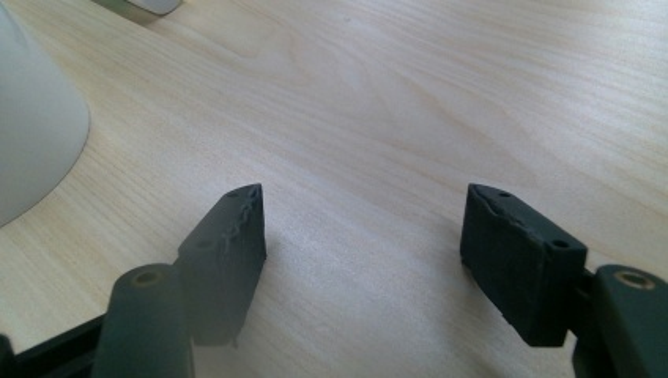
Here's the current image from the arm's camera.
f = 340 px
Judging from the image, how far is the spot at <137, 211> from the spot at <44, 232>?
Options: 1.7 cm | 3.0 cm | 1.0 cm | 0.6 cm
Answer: 3.0 cm
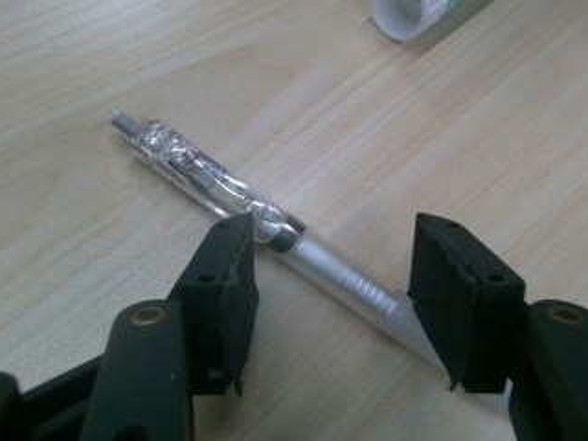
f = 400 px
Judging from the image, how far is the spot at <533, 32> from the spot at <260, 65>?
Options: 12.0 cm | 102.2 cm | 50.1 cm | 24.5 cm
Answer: 12.0 cm
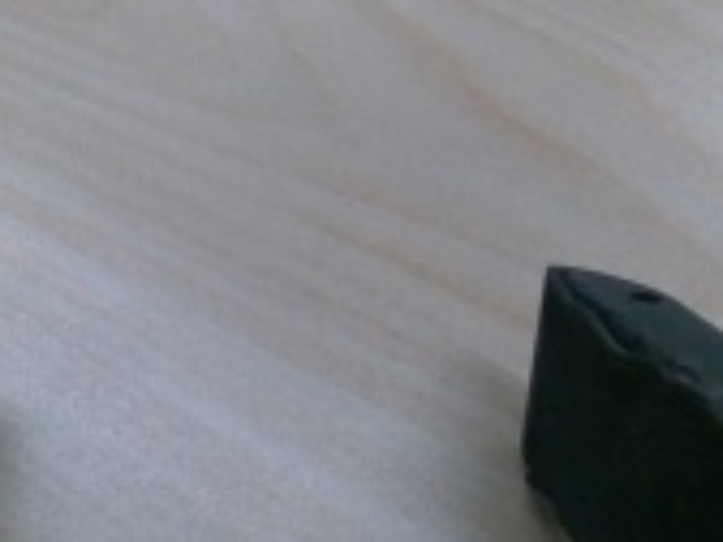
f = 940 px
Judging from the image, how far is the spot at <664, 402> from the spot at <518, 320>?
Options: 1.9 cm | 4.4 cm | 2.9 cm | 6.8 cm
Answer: 4.4 cm
